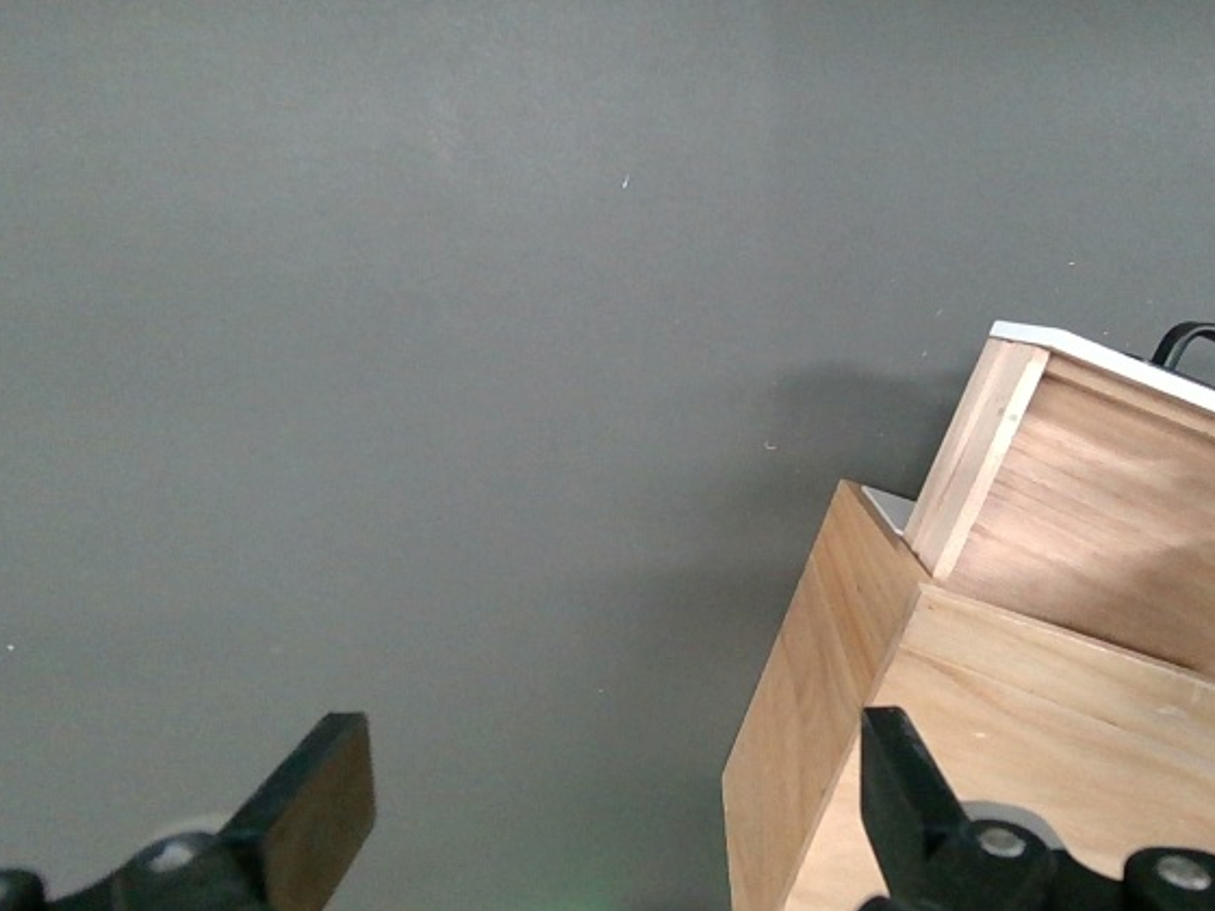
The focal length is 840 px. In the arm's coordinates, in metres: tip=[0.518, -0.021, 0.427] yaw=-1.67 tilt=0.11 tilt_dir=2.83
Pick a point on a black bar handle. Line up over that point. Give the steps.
Black bar handle: at (1174, 341)
Going straight down, the gripper lands at: (671, 416)
Offset right in the picture ~ 0.260 m
Offset up in the picture ~ 0.059 m
Picture right, in the arm's axes = (cos(yaw), sin(yaw)) = (cos(-1.67), sin(-1.67)) = (-0.099, -0.995)
Picture up, in the arm's axes = (-sin(yaw), cos(yaw)) = (0.995, -0.099)
Move = offset right * picture right + offset up * picture up = 0.260 * (-0.099, -0.995) + 0.059 * (0.995, -0.099) = (0.033, -0.265) m
New position = tip + move = (0.518, -0.021) + (0.033, -0.265) = (0.551, -0.286) m
Length of the move = sqrt(0.033**2 + (-0.265)**2) = 0.267 m
Already lined up (within 0.02 m)? 0.267 >= 0.02, so no
